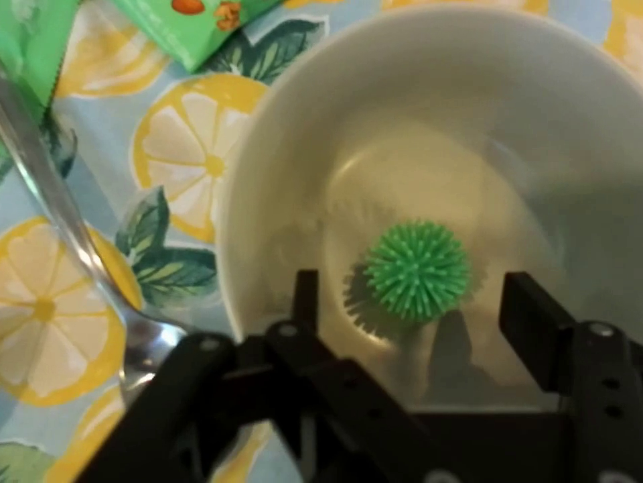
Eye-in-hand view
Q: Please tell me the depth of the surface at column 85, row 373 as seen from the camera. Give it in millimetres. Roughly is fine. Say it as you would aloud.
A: Two hundred eleven millimetres.
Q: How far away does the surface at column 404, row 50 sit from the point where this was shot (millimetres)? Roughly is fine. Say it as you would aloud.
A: One hundred sixty-seven millimetres.
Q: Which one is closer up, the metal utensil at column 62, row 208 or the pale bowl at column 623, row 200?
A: The pale bowl.
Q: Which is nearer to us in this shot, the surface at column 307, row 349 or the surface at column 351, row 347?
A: The surface at column 307, row 349.
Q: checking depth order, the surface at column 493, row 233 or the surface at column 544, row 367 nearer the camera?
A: The surface at column 544, row 367.
